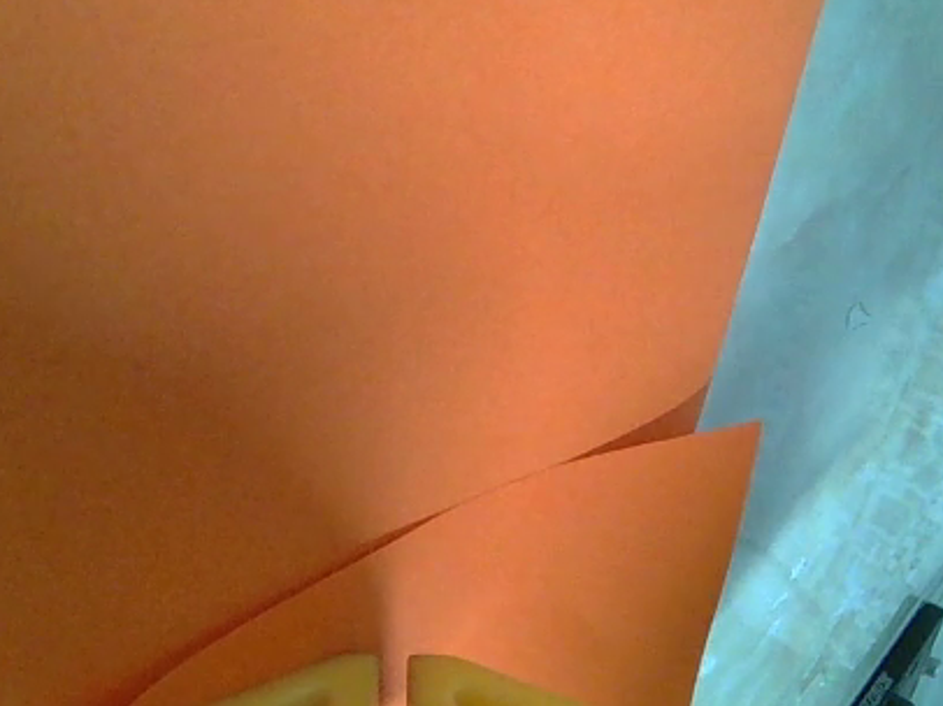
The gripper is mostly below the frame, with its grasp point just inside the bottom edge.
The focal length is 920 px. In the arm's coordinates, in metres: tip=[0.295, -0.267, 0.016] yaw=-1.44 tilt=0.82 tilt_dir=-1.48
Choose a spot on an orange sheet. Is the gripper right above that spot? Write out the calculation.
Orange sheet: at (342, 126)
Going straight down, the gripper lands at: (365, 680)
Offset right in the image ≈ -0.003 m
Offset up in the image ≈ 0.059 m
Image right, in the arm's axes = (cos(yaw), sin(yaw)) = (cos(-1.44), sin(-1.44)) = (0.130, -0.991)
Image up, in the arm's axes = (-sin(yaw), cos(yaw)) = (0.991, 0.130)
Move = offset right * image right + offset up * image up = -0.003 * (0.130, -0.991) + 0.059 * (0.991, 0.130) = (0.058, 0.011) m
Goal = tip + move = (0.295, -0.267) + (0.058, 0.011) = (0.353, -0.256) m
Distance to move = sqrt(0.058^2 + 0.011^2) = 0.059 m
Lined up (within 0.02 m)? 0.059 >= 0.02, so no
